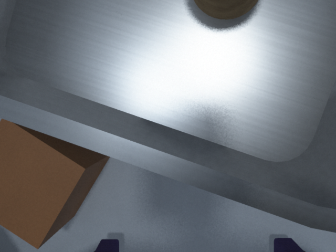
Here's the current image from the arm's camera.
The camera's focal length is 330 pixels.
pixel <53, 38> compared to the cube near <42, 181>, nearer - The cube near <42, 181>
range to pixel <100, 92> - 14.3cm
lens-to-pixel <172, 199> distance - 14.6cm
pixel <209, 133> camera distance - 14.0cm
